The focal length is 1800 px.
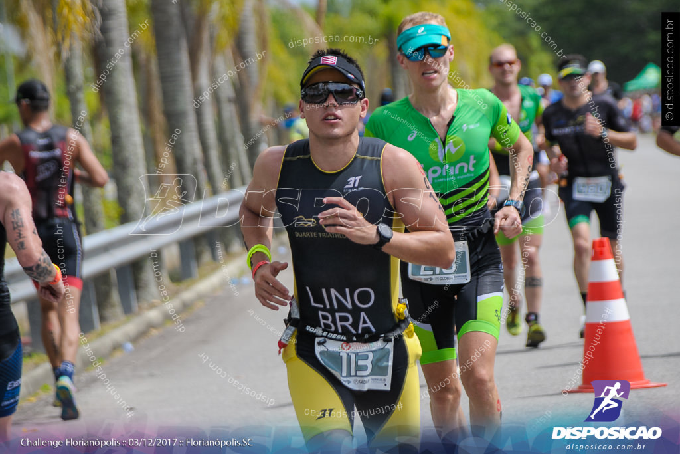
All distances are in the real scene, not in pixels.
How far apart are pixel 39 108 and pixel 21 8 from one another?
797cm

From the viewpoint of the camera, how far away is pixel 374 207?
7.33m

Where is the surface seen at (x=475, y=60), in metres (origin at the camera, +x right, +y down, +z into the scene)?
(5.86, -7.16, 77.56)

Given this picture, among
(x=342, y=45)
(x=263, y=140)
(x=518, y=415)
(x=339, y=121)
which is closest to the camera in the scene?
(x=339, y=121)

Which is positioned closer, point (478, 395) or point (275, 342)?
point (478, 395)

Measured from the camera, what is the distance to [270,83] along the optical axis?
5231cm

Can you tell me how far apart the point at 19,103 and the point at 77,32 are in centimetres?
441

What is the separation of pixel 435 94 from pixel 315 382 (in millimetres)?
2834

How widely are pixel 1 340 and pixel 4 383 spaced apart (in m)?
0.22

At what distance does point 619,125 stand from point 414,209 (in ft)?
29.5

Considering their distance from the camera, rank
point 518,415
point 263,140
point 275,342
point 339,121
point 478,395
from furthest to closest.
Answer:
1. point 263,140
2. point 275,342
3. point 518,415
4. point 478,395
5. point 339,121

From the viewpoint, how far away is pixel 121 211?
818 inches

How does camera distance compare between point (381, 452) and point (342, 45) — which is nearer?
point (381, 452)

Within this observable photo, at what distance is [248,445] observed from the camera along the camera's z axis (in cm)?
850

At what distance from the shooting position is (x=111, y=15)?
19.9 m

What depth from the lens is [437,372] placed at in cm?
939

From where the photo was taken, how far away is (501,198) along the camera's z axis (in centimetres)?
1459

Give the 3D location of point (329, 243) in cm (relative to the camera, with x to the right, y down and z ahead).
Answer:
(-5, 7, 739)

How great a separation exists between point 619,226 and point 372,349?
862 cm

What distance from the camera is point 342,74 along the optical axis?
7332 mm

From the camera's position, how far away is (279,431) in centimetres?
924

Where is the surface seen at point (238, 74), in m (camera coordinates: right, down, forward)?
(-2.03, -3.02, 35.75)

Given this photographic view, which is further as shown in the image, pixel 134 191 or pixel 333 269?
pixel 134 191
